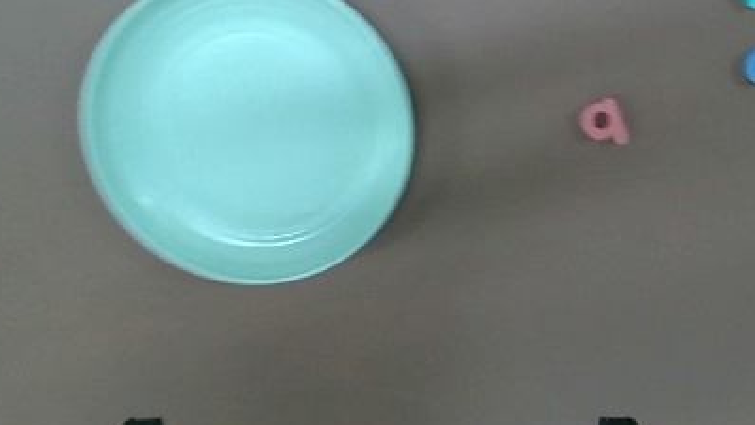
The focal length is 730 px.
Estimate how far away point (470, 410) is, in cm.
53.3
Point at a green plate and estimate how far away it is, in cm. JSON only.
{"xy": [250, 131], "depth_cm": 46.4}
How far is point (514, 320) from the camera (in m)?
0.51
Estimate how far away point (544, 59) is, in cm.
46.4
